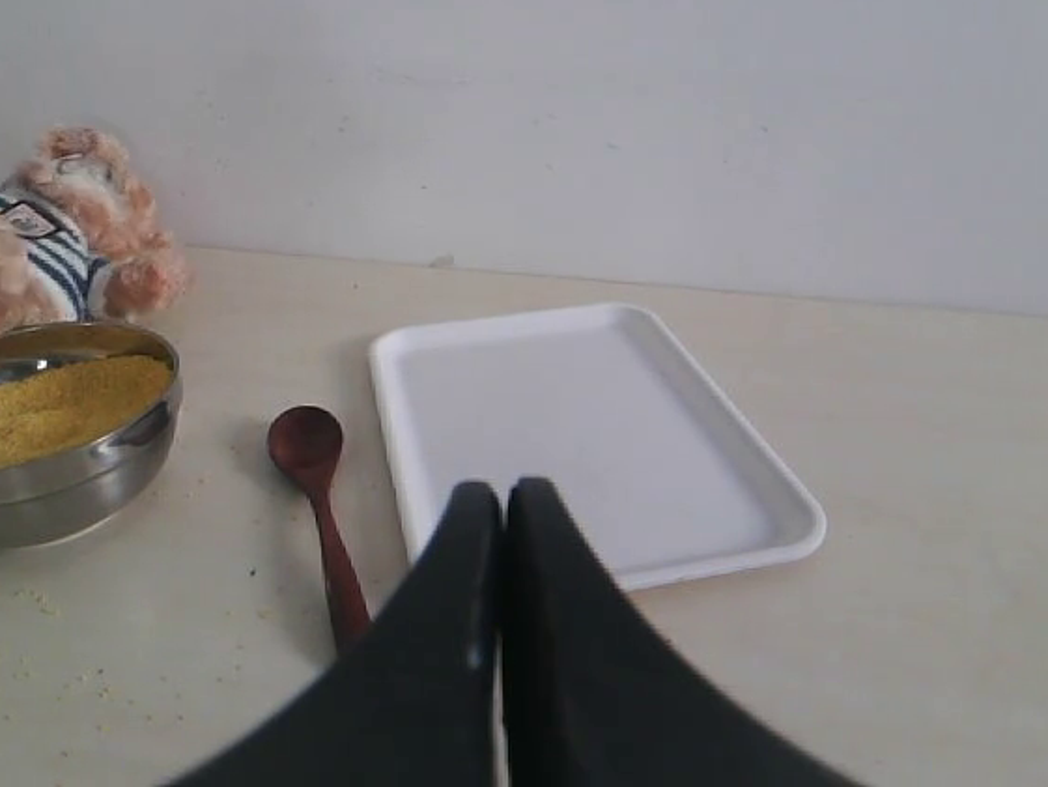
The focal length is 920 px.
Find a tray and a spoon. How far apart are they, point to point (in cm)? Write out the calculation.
Tray: at (585, 399), depth ≈ 56.0 cm
Spoon: at (303, 436), depth ≈ 50.4 cm
Offset in the image plane ≈ 16.0 cm
Depth offset = 56.0 - 50.4 = 5.6 cm
Straight-line distance = √(offset in the image plane² + depth offset²) = √(16.0² + 5.6²) = 17.0 cm
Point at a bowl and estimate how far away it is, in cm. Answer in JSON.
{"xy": [47, 498], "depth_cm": 40.5}
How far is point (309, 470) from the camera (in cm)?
47.8
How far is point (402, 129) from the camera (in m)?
0.694
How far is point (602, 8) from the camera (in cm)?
62.0
